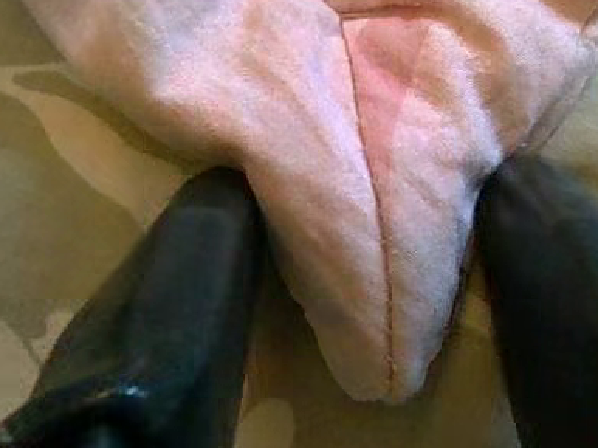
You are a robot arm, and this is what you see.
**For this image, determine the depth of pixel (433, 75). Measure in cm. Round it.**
Maybe 9 cm.

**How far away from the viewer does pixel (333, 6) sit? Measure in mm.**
93 mm or so.

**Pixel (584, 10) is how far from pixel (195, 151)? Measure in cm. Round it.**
Straight line: 7 cm.

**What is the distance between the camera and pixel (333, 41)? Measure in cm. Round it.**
Roughly 9 cm from the viewpoint.

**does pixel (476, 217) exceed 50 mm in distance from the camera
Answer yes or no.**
Yes.

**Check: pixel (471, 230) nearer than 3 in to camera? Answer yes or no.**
No.

